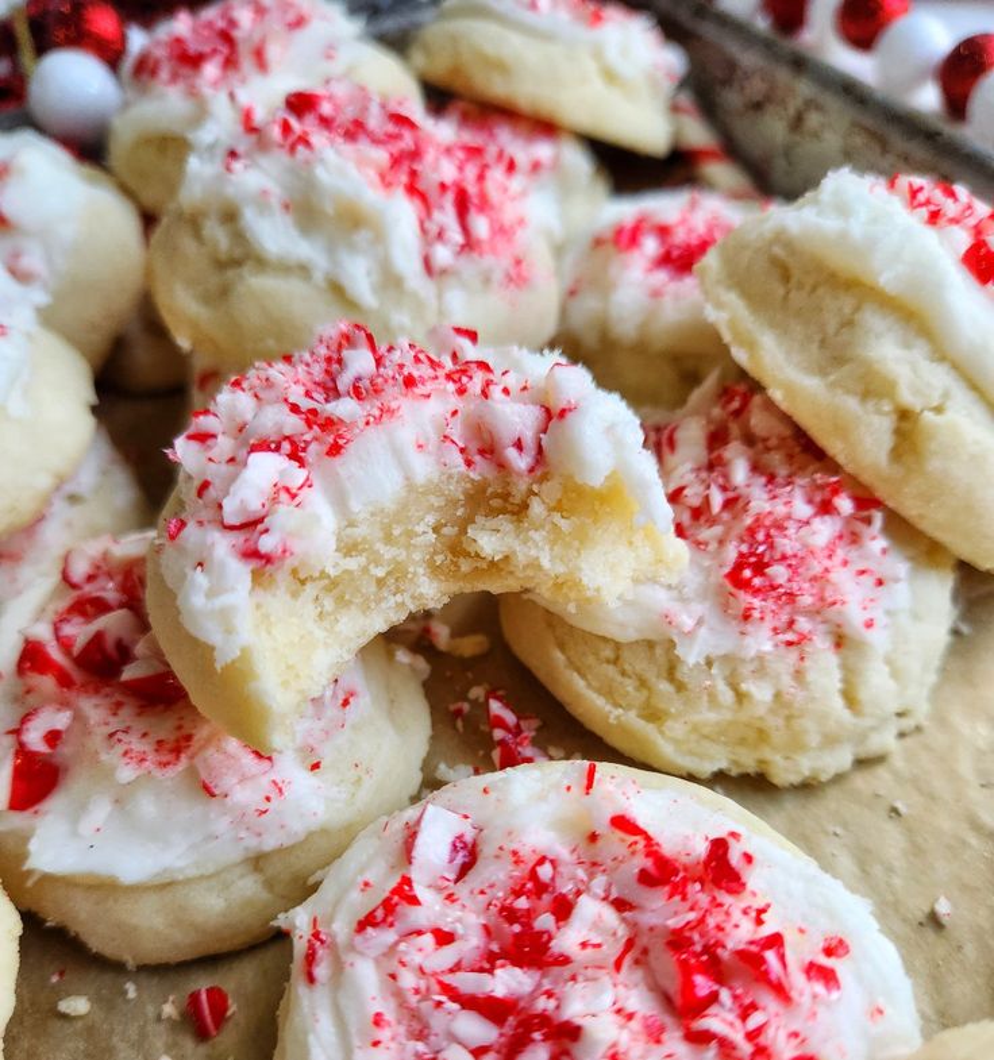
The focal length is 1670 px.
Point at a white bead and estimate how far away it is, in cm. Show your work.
Location: (73, 95)
Opposite edges: (47, 51), (99, 141)
Size in the image = √((99 - 47)² + (141 - 51)²) = 104 px
True size ≈ 1.5 cm
Depth = focal length × true size / size in the image = 1670 × 1.5 / 104 = 24.1 cm
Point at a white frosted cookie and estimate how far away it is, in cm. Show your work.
Location: (388, 509)
Opposite edges: (149, 590), (639, 428)
Size in the image = √((639 - 149)² + (590 - 428)²) = 516 px
True size ≈ 5.3 cm
Depth = focal length × true size / size in the image = 1670 × 5.3 / 516 = 17.2 cm
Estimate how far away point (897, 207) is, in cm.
18.7
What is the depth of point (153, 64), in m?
0.247
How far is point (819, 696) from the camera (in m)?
0.191
